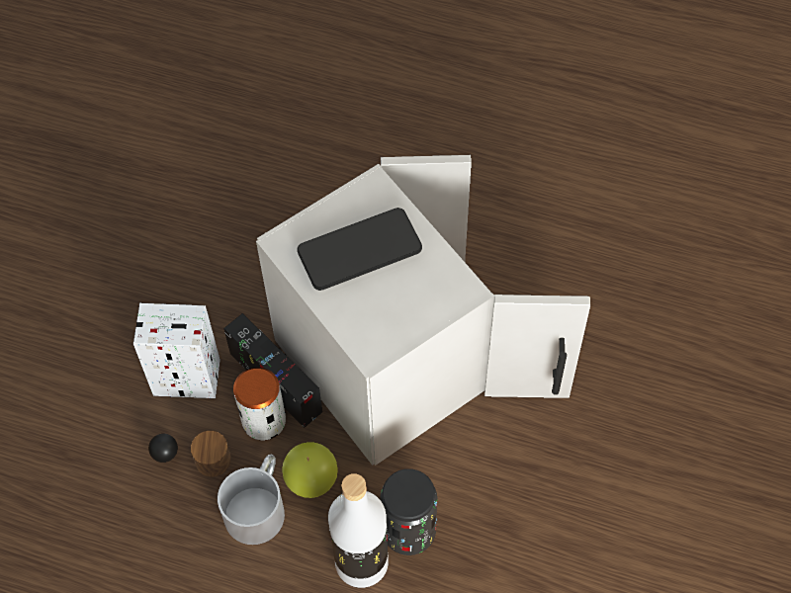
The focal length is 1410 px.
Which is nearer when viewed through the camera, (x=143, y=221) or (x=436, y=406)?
(x=436, y=406)

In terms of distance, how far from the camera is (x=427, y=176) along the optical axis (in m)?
2.017

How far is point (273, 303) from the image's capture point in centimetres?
205.7

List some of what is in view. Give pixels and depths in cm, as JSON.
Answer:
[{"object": "cylinder", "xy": [211, 453], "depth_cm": 204.9}, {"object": "box", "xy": [274, 360], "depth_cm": 207.8}]

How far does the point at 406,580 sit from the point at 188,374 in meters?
0.437

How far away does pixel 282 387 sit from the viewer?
2.065 meters

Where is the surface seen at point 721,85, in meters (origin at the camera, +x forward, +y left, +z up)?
(2.418, -0.557, 0.361)

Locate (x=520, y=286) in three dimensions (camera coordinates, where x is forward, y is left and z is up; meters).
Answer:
(2.234, -0.198, 0.016)

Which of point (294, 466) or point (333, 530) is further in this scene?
point (294, 466)

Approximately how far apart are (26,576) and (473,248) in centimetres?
84.6

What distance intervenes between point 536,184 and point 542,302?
0.487 metres

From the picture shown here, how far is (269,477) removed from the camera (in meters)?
2.008

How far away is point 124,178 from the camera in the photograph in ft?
7.678

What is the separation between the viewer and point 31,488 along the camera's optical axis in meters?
2.079

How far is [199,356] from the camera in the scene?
2.019 meters

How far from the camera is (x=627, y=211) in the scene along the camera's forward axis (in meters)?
2.298

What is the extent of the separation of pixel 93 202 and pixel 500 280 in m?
0.680

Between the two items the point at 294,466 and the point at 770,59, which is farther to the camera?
the point at 770,59
